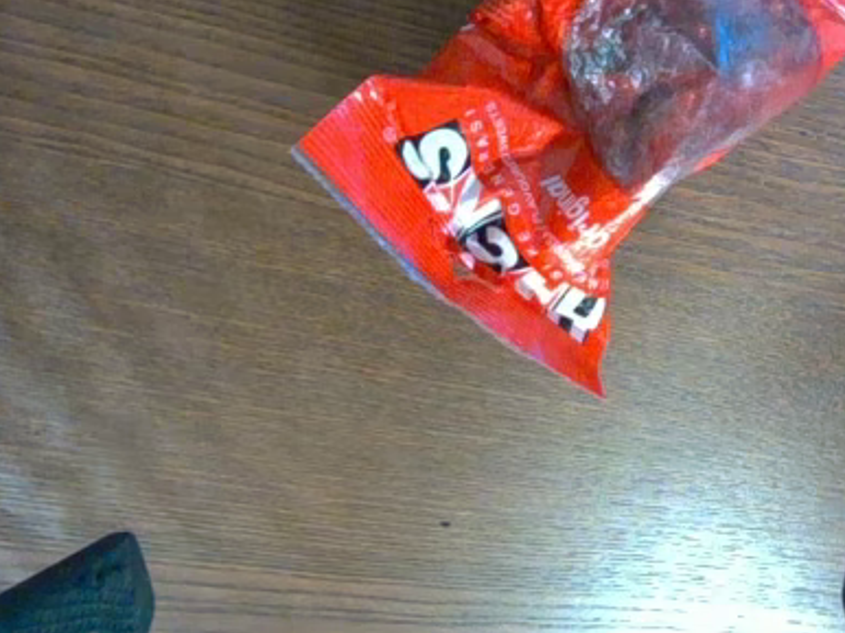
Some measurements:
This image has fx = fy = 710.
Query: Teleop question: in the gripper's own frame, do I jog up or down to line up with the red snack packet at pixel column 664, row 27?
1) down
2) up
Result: 2)
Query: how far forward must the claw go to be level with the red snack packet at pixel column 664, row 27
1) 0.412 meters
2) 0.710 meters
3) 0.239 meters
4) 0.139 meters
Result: 4)
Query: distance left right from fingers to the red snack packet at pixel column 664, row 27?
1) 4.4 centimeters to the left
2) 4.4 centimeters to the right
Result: 2)
